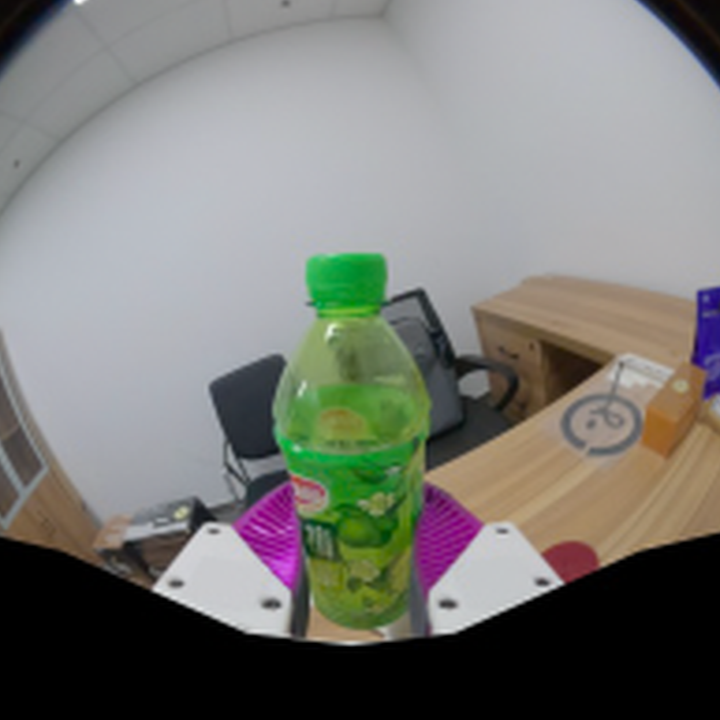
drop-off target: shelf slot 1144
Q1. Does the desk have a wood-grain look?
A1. Yes, the desk has a light wood-grain surface.

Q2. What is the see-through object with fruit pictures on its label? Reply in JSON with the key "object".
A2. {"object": "bottle"}

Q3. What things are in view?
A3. There is a green drink bottle held by a gripper, with dark chairs, a wooden desk, an orange box and pale walls behind it.

Q4. Depth to the black office chair at 255,408, please.
A4. 1.30 m

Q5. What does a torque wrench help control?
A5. How tightly a bolt is turned

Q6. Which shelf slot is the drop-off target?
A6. Shelf slot 1144

Q7. From where the camera is, is the spot at 270,225 the more distant one compared to the spot at 550,483?
A7. yes

